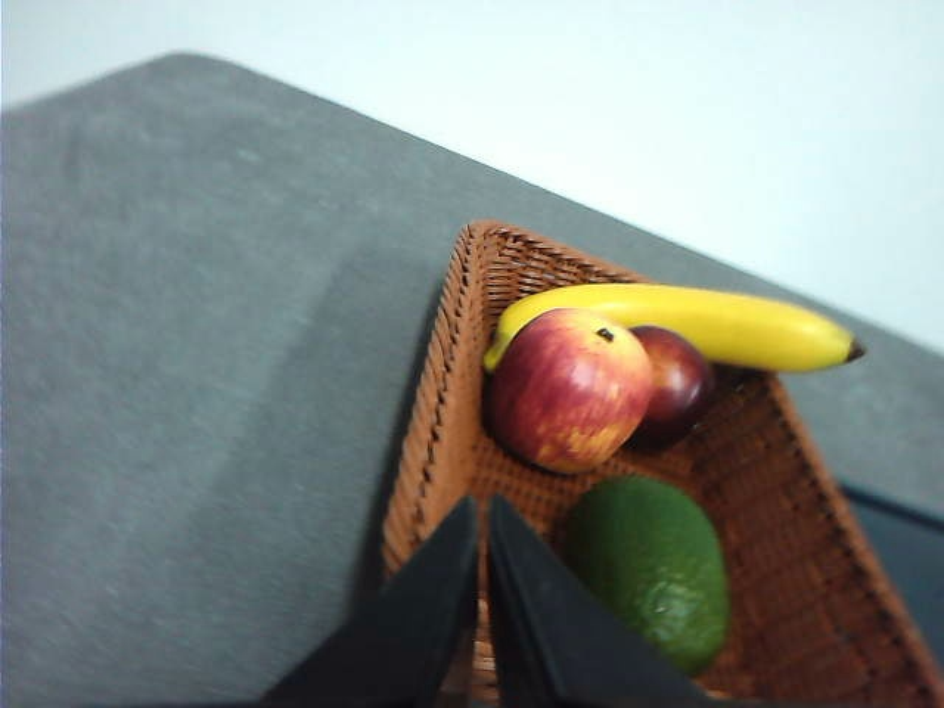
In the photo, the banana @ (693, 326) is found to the right of the gripper.
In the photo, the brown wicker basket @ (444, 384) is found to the left of the gripper.
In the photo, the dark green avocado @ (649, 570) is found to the right of the gripper.
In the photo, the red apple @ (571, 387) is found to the right of the gripper.
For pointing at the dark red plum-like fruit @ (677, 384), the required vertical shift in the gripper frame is down.
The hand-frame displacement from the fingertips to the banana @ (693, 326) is 11.9 centimetres right, 4.8 centimetres down and 25.8 centimetres forward.
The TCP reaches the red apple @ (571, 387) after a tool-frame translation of 3.7 centimetres right, 4.1 centimetres down and 15.6 centimetres forward.
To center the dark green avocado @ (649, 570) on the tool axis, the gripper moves 5.3 centimetres right and 7.1 centimetres down.
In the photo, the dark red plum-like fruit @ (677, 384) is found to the right of the gripper.
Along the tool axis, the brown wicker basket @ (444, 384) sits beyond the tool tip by 12.5 centimetres.
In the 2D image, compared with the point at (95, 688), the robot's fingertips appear higher.
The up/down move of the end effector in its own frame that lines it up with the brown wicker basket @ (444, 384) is 2.7 centimetres down.
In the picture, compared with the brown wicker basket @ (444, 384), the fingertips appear lower.
